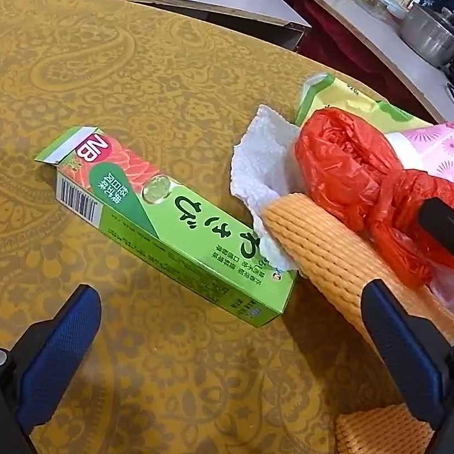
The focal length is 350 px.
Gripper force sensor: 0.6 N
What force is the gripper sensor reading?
The gripper force sensor reads 0.6 N.
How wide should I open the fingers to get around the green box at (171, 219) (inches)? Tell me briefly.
About 1.9 in across.
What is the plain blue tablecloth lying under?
It's yellow-brown and patterned, not plain blue.
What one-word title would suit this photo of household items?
Clutter
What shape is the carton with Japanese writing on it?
A long rectangular box
